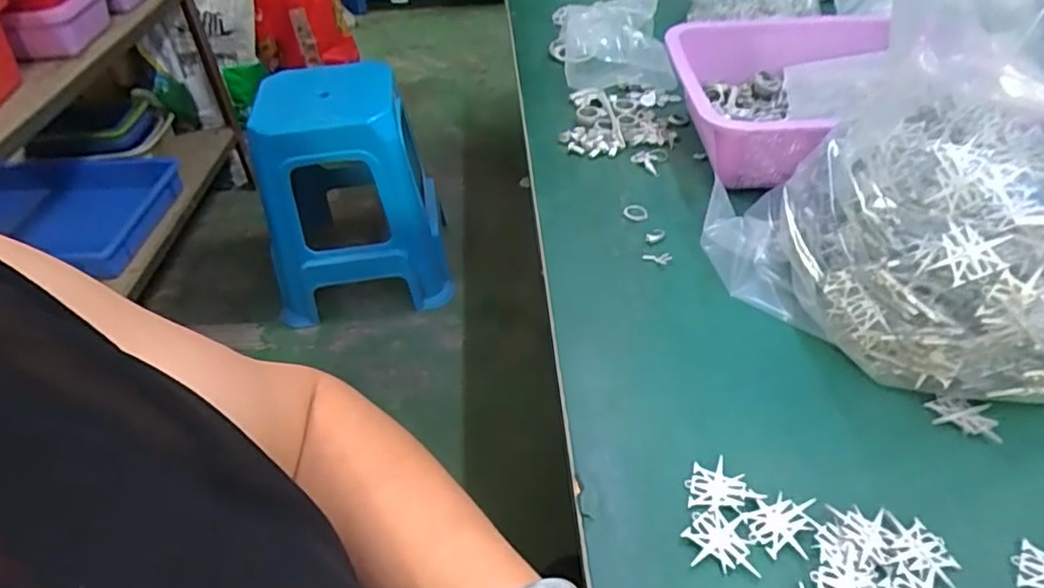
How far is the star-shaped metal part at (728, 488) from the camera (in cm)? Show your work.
Opposite edges: (686, 488), (766, 495)
True span ≈ 4.5 cm
Span in pixels = √((766 - 686)² + (495 - 488)²) = 80 px
Focal length ≈ 620 px
Depth = focal length × true span / span in pixels = 620 × 4.5 / 80 = 34.9 cm
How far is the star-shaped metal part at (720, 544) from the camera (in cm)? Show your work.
Opposite edges: (693, 516), (761, 577)
True span ≈ 4.8 cm
Span in pixels = √((761 - 693)² + (577 - 516)²) = 91 px
Depth = focal length × true span / span in pixels = 620 × 4.8 / 91 = 32.7 cm
